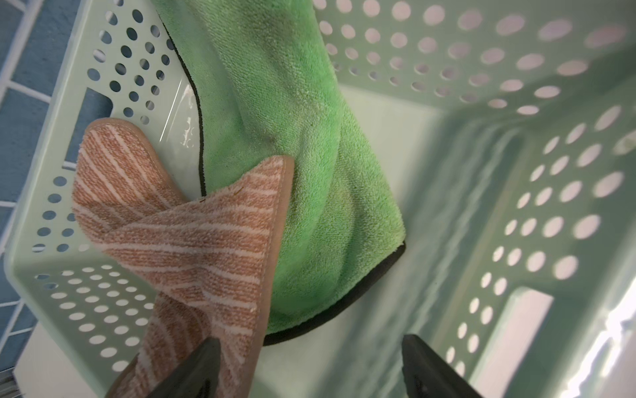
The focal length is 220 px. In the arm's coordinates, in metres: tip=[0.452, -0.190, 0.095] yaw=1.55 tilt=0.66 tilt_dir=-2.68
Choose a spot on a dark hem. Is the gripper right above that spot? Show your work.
Dark hem: at (363, 286)
Going straight down, the gripper lands at: (342, 296)
Error right in the image ≈ 0.015 m
Error up in the image ≈ 0.007 m
Image right, in the arm's axes = (cos(yaw), sin(yaw)) = (cos(1.55), sin(1.55)) = (0.021, 1.000)
Image up, in the arm's axes = (-sin(yaw), cos(yaw)) = (-1.000, 0.021)
Move = error right · image right + error up · image up = 0.015 · (0.021, 1.000) + 0.007 · (-1.000, 0.021) = (-0.007, 0.015) m
New position = tip + move = (0.452, -0.190) + (-0.007, 0.015) = (0.445, -0.175) m
Distance to move = √((-0.007)² + 0.015²) = 0.017 m
Lined up (within 0.02 m)? 0.017 < 0.02, so yes
